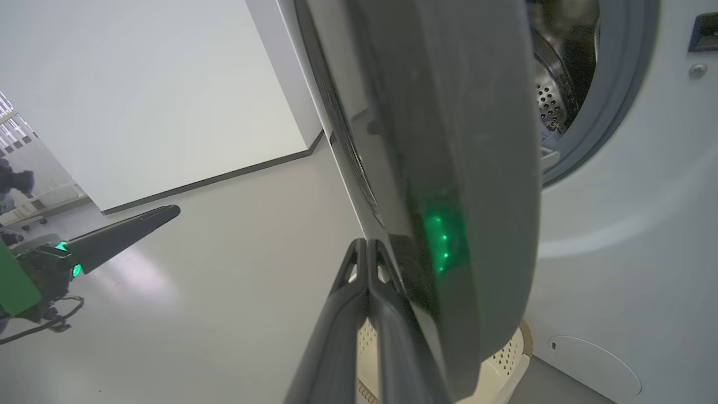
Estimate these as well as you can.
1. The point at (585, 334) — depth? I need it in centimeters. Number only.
30.7
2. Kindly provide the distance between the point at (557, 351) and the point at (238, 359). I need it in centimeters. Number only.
58.0
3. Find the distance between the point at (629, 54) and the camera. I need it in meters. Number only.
0.175
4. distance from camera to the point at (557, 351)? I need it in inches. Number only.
14.1
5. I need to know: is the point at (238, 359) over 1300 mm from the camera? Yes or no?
No
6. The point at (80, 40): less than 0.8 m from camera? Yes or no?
No
